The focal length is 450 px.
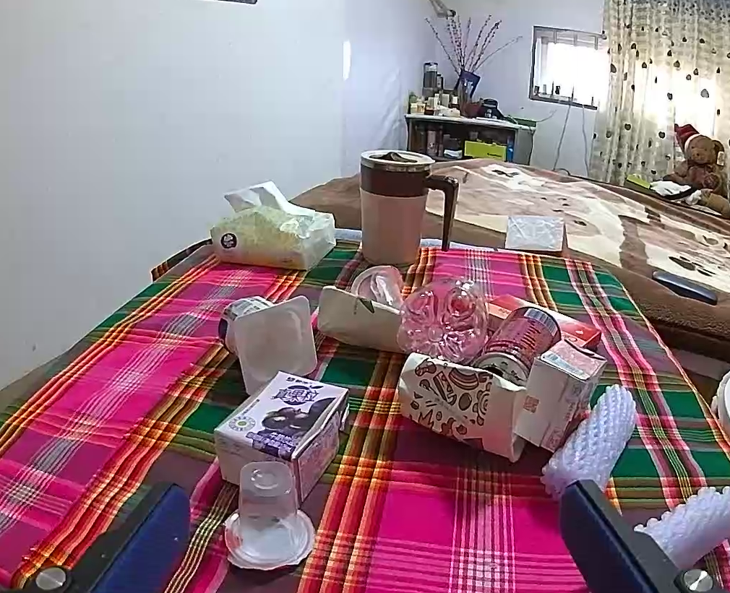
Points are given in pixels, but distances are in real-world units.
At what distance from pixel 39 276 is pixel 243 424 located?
117.9 cm

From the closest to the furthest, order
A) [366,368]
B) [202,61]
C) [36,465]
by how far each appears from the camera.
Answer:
[36,465], [366,368], [202,61]

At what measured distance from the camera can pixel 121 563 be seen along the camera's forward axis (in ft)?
0.216

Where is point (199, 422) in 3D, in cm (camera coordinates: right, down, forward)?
(-11.2, 8.2, 27.6)

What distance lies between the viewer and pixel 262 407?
0.240m

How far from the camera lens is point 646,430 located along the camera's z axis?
27.1 centimetres

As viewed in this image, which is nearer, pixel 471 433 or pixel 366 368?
pixel 471 433

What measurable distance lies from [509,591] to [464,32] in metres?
3.159

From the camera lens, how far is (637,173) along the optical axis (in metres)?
2.311

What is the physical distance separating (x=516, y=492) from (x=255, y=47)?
1.749 m

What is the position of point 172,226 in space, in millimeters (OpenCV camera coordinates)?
(-651, -253, 1410)

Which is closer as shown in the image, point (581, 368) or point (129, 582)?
point (129, 582)

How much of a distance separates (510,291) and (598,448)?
28.7 centimetres

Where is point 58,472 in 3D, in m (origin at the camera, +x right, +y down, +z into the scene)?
(-0.197, 0.104, 0.218)

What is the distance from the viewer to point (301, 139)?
1859 mm

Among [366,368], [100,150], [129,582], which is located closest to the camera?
[129,582]

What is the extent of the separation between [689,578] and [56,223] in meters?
1.385

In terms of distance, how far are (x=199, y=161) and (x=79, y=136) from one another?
0.470m

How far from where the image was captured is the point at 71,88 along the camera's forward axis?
0.956 metres

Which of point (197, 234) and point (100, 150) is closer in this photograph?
point (100, 150)

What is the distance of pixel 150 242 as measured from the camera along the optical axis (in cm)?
134.4

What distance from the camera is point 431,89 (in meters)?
2.686

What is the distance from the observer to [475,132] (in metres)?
2.599
